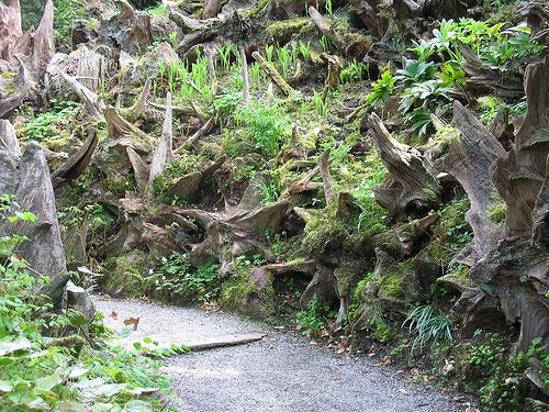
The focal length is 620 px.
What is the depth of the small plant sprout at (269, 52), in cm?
1095.3
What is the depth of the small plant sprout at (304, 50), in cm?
1081.2
